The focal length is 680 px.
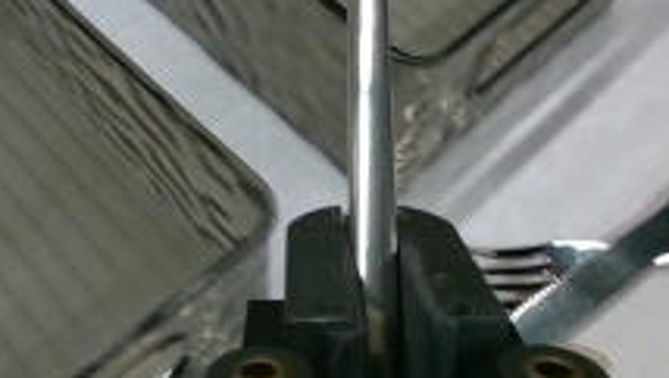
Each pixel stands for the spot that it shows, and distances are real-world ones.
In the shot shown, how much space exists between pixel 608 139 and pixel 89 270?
19.7 cm

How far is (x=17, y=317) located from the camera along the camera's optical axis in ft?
0.706

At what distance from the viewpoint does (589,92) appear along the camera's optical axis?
0.276 meters

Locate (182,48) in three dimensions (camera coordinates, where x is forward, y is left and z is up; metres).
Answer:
(0.275, 0.062, 0.057)

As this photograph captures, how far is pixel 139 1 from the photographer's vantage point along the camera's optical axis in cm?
28.6

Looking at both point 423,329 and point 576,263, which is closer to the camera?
point 423,329

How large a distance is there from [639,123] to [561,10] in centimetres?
5.7

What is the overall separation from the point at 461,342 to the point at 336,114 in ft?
0.512

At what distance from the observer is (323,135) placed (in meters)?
0.243

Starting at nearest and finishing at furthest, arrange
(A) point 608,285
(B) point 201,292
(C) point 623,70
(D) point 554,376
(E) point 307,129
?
(D) point 554,376 < (B) point 201,292 < (A) point 608,285 < (E) point 307,129 < (C) point 623,70

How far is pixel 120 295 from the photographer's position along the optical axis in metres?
0.221

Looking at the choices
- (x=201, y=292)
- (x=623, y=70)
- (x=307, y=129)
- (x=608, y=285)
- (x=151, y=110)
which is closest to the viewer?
(x=201, y=292)

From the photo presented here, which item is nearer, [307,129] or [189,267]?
[189,267]

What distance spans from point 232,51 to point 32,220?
9.4 cm

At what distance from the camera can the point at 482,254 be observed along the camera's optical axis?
0.234 m

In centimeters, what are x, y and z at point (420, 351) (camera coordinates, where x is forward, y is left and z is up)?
(8.2, -1.0, -2.0)

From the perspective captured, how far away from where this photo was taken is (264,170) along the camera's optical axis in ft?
0.821

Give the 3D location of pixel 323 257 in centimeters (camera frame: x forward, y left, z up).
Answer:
(9.2, 0.2, -0.9)

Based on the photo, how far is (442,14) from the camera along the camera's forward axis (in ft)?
0.952

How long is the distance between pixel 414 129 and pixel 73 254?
12.1 centimetres

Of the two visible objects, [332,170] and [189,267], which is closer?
[189,267]

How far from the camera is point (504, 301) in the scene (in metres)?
0.223
